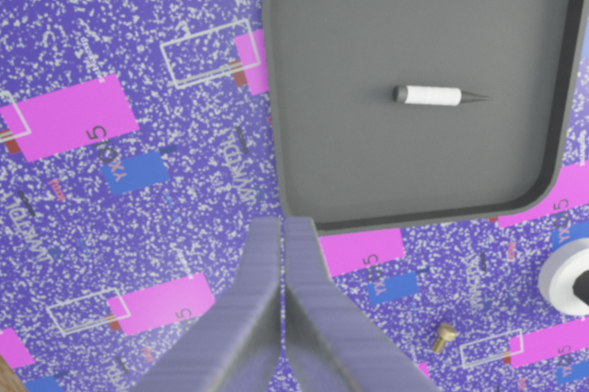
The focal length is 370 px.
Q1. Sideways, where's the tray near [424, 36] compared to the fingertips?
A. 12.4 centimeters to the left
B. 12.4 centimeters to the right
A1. B.

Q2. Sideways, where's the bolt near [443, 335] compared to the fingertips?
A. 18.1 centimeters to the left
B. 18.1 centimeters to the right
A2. B.

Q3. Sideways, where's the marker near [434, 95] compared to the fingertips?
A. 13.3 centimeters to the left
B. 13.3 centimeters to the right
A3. B.

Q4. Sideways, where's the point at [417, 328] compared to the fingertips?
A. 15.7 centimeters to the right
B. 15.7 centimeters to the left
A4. A.

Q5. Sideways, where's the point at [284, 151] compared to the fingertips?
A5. 0.2 centimeters to the right

